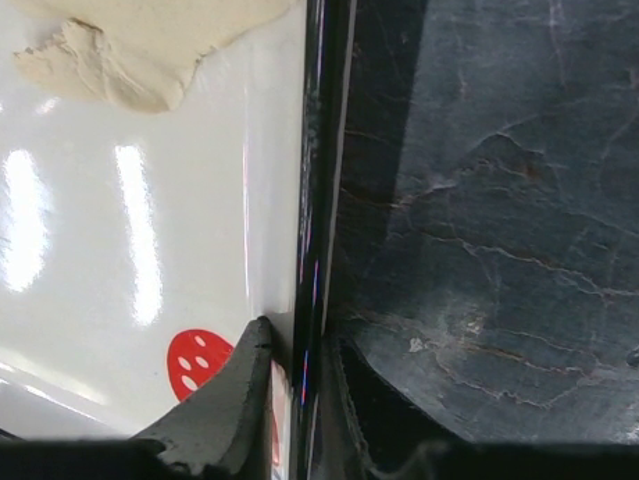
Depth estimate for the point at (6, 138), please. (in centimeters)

Somewhere near 15.2cm.

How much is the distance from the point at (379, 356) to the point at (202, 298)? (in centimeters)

I get 5.0cm.

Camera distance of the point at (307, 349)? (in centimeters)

It's 14.0cm away.

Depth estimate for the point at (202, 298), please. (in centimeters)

About 16.0cm from the camera.

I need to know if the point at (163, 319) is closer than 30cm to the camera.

Yes

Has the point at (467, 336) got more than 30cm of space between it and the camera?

No

